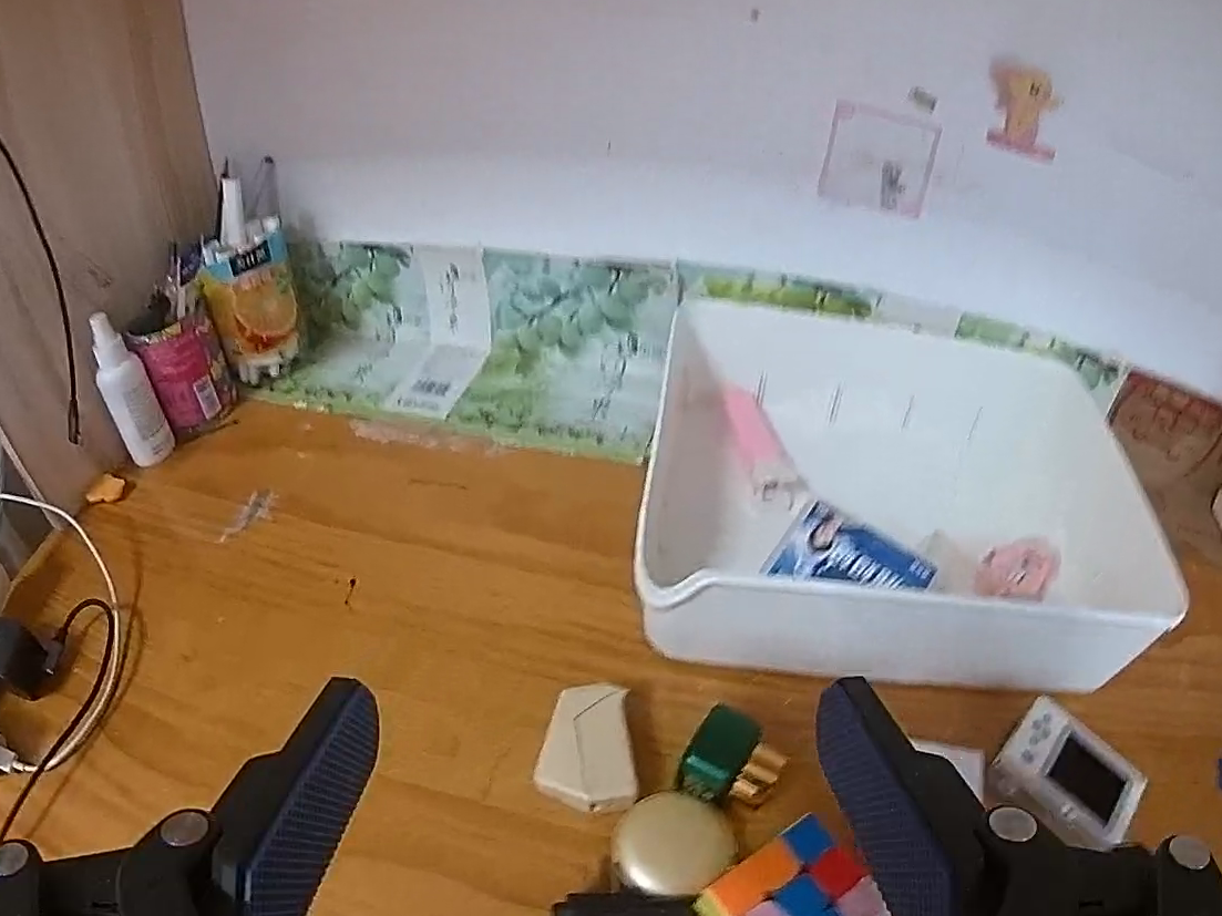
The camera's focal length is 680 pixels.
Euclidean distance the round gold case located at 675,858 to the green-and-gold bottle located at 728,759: 5.0 cm.
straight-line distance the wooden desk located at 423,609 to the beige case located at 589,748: 13.9 cm.
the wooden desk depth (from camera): 38.5 cm.
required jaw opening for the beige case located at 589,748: 4.3 cm.
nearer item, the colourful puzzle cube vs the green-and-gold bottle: The colourful puzzle cube.
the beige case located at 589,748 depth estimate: 29.8 cm.
